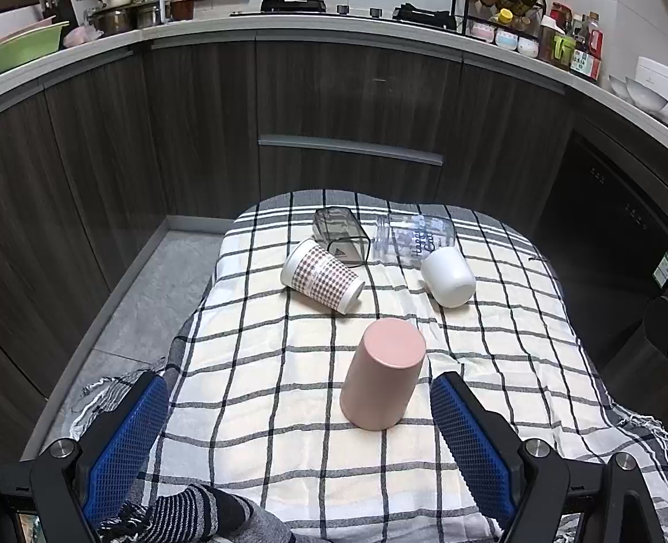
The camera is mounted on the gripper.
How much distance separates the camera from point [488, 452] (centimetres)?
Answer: Approx. 7.3 centimetres.
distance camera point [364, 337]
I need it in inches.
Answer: Approx. 11.9 inches.
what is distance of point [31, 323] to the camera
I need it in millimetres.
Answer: Approx. 585 millimetres.
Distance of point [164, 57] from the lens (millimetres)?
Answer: Approx. 861 millimetres.
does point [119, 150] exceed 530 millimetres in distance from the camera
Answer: Yep.
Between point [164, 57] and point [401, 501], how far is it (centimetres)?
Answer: Approx. 121.2 centimetres.
